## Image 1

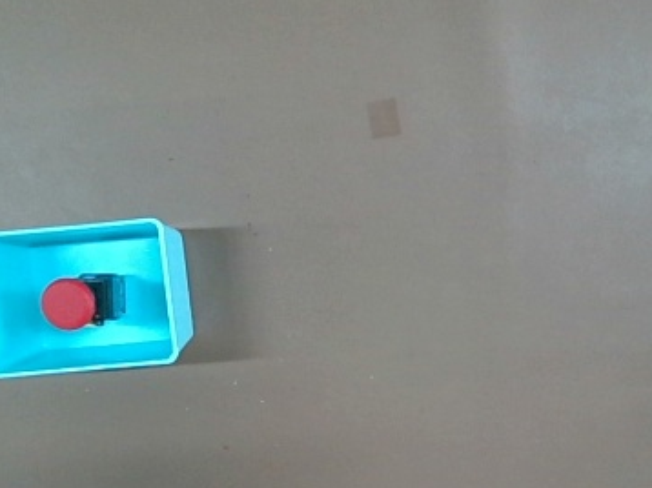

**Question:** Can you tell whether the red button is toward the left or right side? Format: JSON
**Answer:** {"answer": "left"}

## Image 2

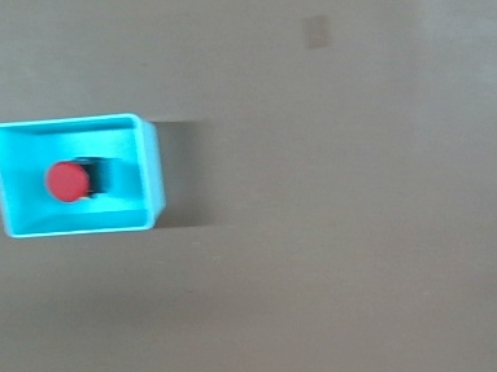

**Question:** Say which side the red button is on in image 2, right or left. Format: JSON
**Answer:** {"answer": "left"}

